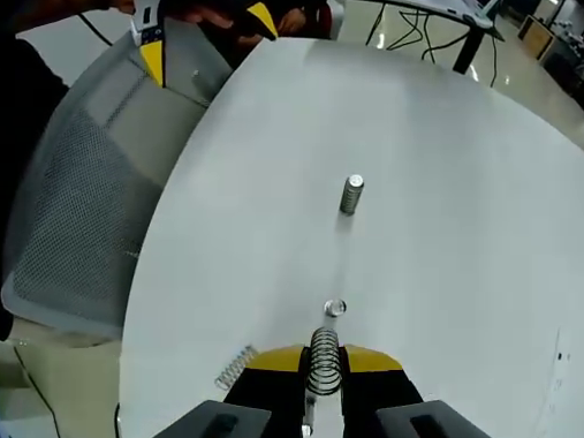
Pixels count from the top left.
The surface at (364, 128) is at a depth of 282 millimetres.
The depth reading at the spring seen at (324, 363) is 99 millimetres.
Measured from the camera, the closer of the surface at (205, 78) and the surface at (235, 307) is the surface at (235, 307).
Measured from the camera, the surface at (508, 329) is 173 millimetres away.
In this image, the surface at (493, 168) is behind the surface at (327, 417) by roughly 80 millimetres.
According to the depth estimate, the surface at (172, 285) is 231 millimetres from the camera.
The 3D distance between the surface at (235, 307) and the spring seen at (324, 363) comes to 138 millimetres.
